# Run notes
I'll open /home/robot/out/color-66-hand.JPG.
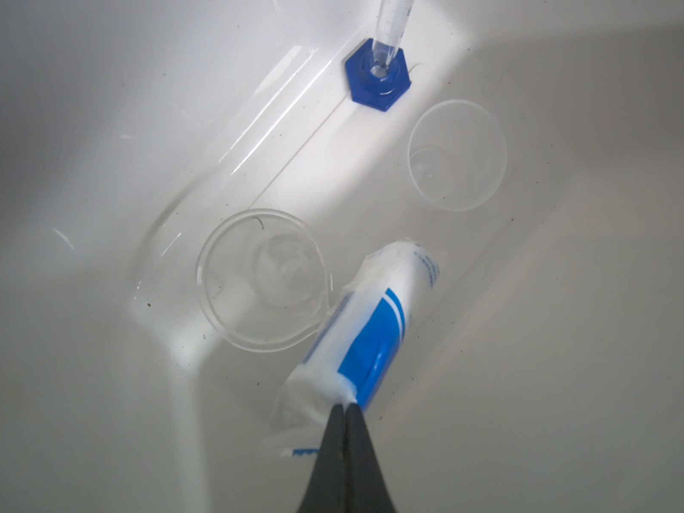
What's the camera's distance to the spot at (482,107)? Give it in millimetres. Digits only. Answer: 196
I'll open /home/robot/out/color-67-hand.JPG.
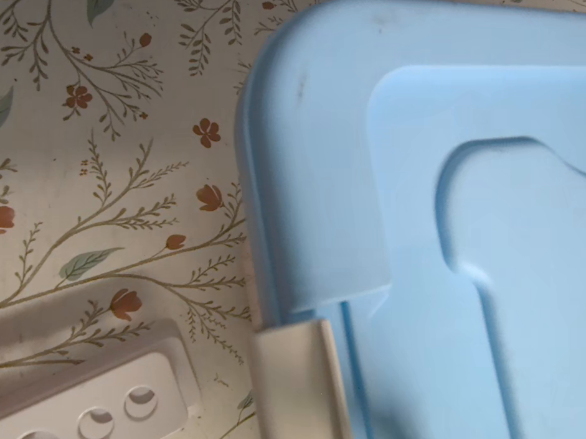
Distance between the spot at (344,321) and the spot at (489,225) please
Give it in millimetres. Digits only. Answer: 50
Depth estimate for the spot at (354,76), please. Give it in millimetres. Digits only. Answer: 102
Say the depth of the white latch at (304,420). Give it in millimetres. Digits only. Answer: 85
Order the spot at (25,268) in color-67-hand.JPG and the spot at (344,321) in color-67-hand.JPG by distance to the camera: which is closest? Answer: spot at (344,321) in color-67-hand.JPG
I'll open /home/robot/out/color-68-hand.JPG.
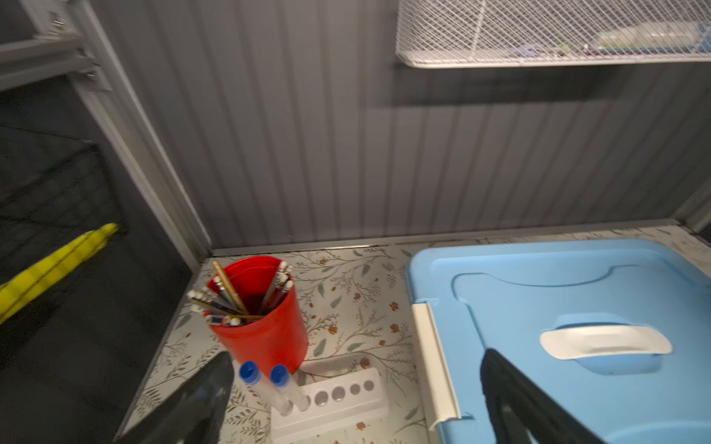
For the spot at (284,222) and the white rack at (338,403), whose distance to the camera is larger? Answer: spot at (284,222)
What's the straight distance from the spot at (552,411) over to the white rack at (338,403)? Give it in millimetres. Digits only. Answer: 302
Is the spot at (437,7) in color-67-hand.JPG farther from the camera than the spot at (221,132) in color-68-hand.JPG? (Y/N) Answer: N
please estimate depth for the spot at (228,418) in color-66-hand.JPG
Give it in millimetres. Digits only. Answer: 196
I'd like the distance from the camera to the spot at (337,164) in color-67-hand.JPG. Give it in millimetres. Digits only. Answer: 97
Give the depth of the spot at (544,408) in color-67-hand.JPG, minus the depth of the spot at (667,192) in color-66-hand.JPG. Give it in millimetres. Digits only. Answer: -43
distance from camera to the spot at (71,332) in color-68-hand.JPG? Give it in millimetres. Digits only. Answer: 319
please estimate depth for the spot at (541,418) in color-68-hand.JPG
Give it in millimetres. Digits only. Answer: 65
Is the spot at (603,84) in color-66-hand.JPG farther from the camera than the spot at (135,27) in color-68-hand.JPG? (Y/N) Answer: N
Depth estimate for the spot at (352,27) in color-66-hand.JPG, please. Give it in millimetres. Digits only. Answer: 187
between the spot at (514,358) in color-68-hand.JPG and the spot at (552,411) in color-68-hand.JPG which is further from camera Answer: spot at (514,358) in color-68-hand.JPG
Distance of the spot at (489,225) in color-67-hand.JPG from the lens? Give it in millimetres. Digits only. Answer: 109
